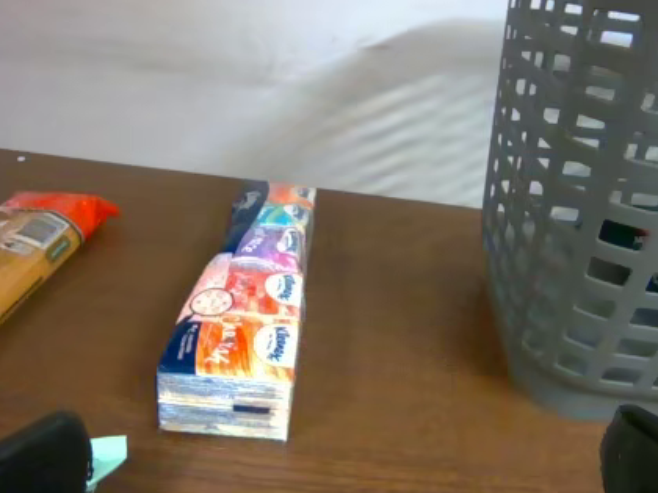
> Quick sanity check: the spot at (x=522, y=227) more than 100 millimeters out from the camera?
yes
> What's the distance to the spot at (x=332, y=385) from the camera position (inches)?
Depth: 13 inches.
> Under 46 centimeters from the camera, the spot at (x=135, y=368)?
yes
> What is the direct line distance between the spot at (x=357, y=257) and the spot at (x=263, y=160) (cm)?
Straight line: 20 centimeters.
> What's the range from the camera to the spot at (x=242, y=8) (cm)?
It's 54 centimeters away.
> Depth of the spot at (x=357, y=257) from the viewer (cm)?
Looks like 49 centimeters.
